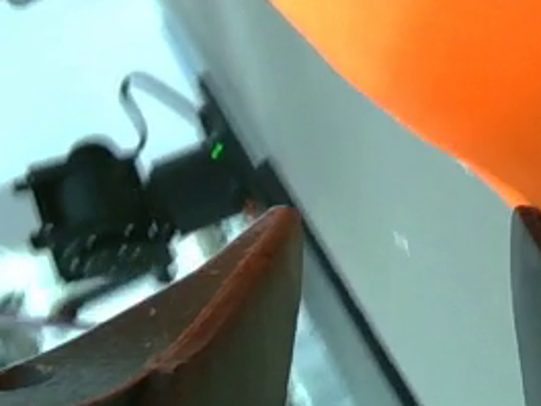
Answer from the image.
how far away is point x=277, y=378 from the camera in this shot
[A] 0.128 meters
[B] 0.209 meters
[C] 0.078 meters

[A]

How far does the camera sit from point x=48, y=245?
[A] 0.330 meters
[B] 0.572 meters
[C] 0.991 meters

[B]

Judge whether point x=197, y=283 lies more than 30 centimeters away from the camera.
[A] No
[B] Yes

[A]

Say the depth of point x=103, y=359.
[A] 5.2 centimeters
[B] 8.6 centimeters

[B]

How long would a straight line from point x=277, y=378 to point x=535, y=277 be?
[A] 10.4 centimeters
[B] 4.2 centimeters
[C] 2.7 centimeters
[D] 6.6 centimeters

[B]

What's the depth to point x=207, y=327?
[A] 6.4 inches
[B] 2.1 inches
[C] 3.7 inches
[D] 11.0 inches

[C]

